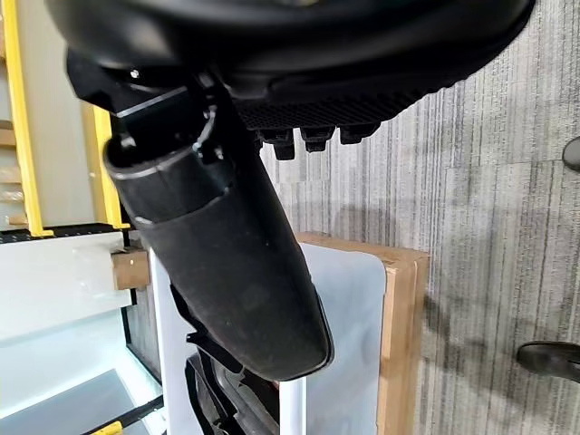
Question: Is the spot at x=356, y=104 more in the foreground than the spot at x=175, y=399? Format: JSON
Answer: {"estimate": true}

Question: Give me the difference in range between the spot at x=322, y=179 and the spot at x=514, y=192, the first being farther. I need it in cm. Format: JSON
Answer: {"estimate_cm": 33.9}

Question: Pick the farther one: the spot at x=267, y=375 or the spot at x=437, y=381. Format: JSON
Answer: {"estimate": "spot at x=437, y=381"}

